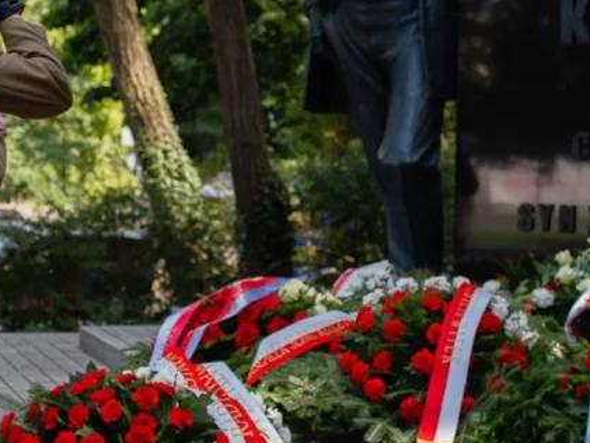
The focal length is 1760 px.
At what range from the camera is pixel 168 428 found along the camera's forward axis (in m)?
5.49

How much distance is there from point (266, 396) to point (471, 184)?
2681 mm

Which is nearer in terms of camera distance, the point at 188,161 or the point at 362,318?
the point at 362,318

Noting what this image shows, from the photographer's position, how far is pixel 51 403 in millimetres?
5613

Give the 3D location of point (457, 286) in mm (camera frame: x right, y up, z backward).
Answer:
(669, -269, -7336)

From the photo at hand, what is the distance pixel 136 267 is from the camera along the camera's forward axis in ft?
50.3

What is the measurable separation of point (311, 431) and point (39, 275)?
8882 mm

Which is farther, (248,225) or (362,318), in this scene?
(248,225)

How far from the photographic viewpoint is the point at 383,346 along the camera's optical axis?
6760 millimetres

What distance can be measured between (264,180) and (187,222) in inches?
31.0

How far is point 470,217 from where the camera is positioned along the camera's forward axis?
8.87m

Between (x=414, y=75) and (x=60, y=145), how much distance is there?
25265 millimetres

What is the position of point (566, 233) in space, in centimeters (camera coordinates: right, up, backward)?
(130, -6, -856)

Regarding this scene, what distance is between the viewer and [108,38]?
1832 centimetres

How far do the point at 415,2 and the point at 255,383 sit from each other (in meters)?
2.66

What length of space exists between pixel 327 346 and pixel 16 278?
8.24m

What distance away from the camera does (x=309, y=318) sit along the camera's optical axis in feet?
23.6

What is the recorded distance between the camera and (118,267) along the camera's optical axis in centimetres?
1523

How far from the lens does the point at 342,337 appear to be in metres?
7.02

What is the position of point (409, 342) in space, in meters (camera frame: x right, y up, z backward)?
(0.44, -0.47, -6.82)
